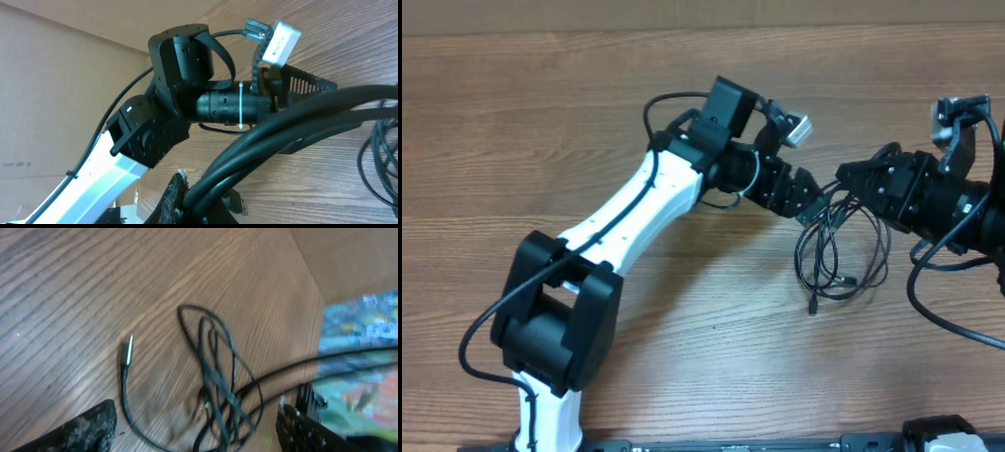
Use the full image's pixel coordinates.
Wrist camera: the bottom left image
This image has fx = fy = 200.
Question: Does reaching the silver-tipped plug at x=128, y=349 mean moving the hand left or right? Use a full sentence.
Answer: In this image, the silver-tipped plug at x=128, y=349 sits on the gripper's left.

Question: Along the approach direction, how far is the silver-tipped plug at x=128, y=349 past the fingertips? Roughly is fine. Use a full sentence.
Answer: Along the tool axis, the silver-tipped plug at x=128, y=349 sits beyond the tool tip by 5 inches.

